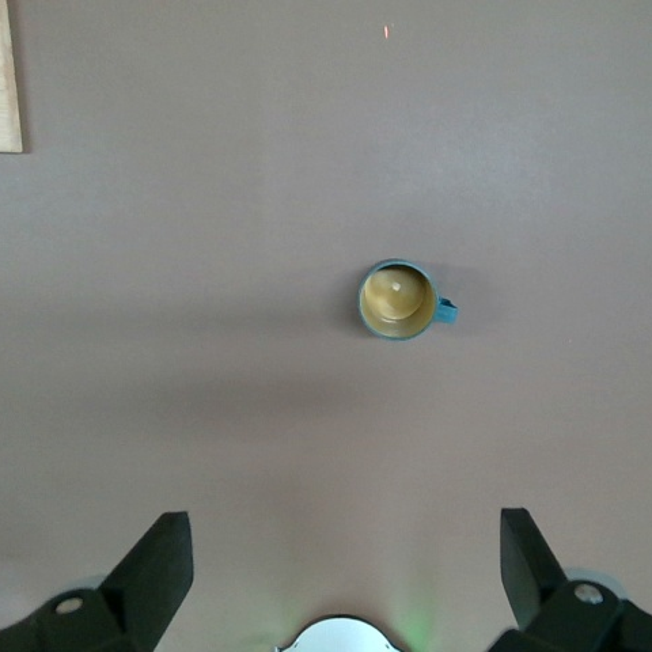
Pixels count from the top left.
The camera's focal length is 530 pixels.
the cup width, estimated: 91 mm
